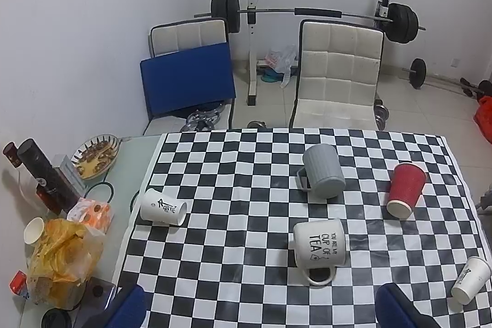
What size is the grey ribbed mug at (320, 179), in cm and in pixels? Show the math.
Actual size ≈ 12.5 cm
Endpoints: (310, 147), (326, 198)
Size in pixels = √((326 − 310)² + (198 − 147)²) = 53 px
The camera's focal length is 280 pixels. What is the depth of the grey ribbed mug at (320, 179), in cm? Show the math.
Depth = focal length × actual size / size in pixels = 280 × 12.5 / 53 = 66.0 cm
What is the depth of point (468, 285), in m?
0.443
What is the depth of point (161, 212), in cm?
57.9
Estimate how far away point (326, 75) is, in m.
1.260
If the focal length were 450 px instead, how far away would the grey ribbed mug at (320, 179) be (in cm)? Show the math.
Depth = focal length × actual size / size in pixels = 450 × 12.5 / 53 = 106.1 cm
